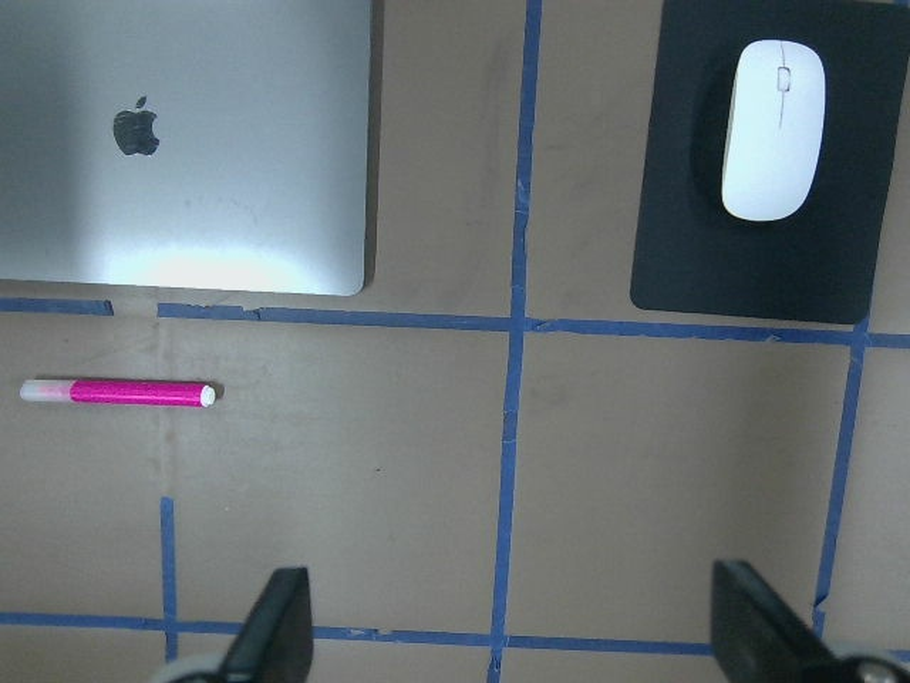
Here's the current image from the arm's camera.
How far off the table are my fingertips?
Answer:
The tips are 0.306 meters up.
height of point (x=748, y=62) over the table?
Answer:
It's 0.017 meters up.
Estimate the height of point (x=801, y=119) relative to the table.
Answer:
It's 0.022 meters up.
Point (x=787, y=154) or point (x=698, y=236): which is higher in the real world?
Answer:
Point (x=787, y=154) is higher.
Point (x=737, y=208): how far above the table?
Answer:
It's 0.016 meters up.
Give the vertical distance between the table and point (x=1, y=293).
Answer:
Its height is 0.000 meters.
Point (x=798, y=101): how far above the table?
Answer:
It's 0.023 meters up.
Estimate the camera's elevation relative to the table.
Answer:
The camera is at 0.455 meters.
